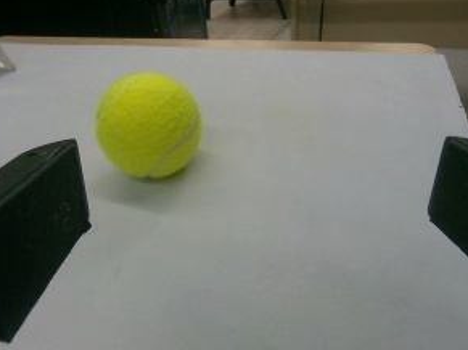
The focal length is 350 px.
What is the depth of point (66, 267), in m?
0.176
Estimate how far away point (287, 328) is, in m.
0.138
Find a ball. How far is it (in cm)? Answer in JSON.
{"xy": [150, 126], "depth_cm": 19.2}
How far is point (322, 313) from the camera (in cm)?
14.1
